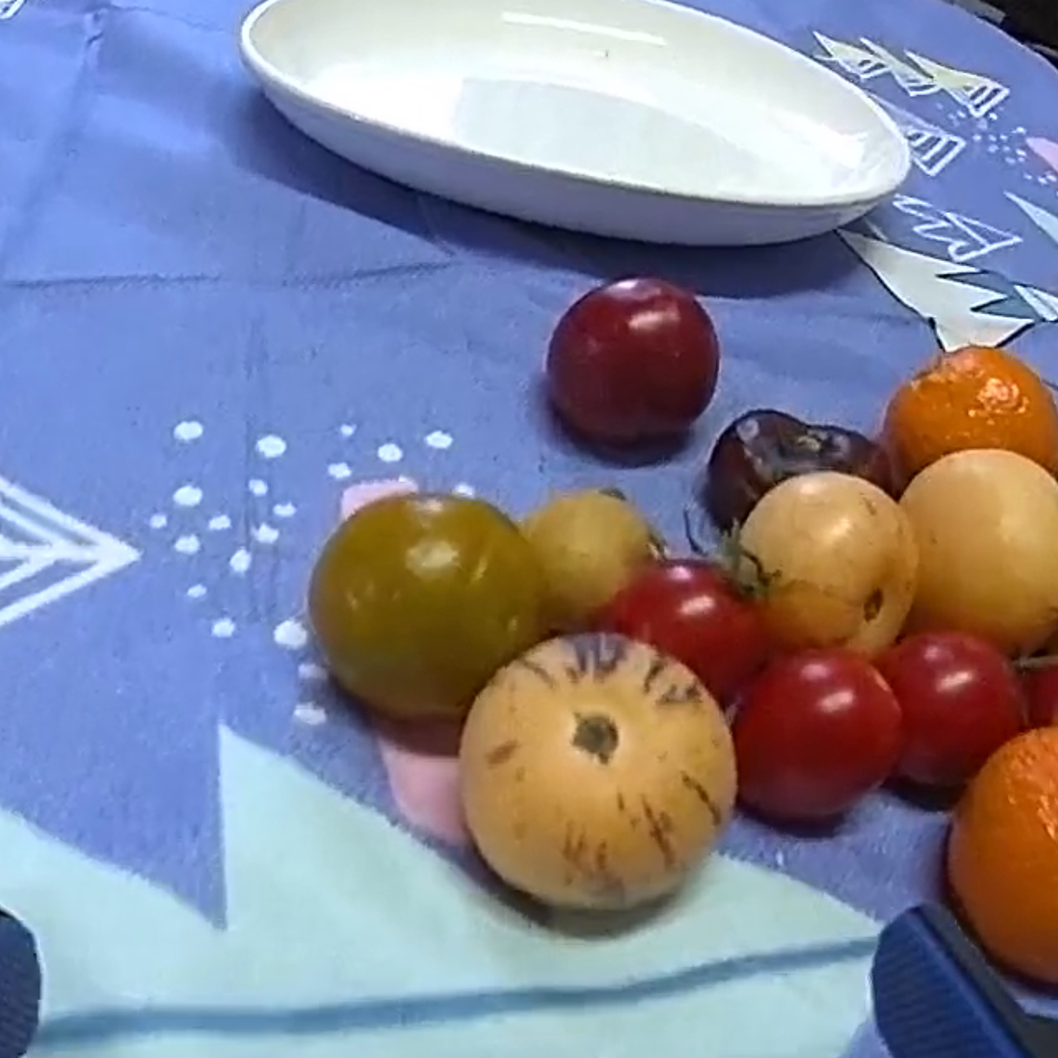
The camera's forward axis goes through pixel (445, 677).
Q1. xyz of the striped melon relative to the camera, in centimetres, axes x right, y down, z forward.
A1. 2.1, 2.2, 14.3

